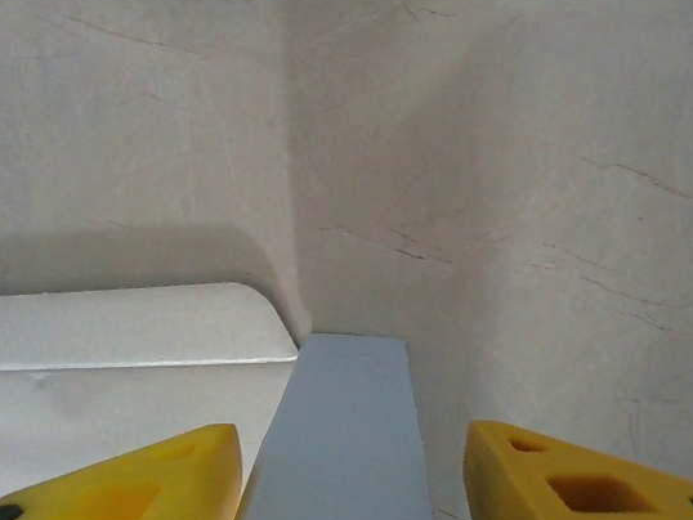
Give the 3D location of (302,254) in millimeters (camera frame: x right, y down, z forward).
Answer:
(-13, -2, 154)

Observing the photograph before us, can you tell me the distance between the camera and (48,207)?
0.16m

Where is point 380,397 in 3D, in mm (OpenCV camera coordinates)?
(8, 31, 115)

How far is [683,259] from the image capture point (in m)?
0.14

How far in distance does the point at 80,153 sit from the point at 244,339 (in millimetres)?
77

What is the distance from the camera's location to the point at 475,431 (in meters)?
0.09

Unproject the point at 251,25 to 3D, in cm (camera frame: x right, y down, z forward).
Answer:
(-2.7, -6.6, 14.1)

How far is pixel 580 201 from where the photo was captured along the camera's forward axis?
0.461 ft

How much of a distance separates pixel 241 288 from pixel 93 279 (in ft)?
0.17

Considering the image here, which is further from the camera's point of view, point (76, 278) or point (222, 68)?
point (76, 278)

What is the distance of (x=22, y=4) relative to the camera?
14.8cm

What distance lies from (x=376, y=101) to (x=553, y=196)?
0.06 metres

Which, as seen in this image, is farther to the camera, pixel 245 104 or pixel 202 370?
pixel 202 370

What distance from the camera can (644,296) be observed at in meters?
0.14

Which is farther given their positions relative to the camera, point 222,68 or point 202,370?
point 202,370

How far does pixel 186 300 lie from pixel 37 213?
56 millimetres

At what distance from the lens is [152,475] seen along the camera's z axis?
71 millimetres

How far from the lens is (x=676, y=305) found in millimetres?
143

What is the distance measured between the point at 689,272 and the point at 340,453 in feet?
0.37

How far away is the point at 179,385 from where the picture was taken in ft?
0.55
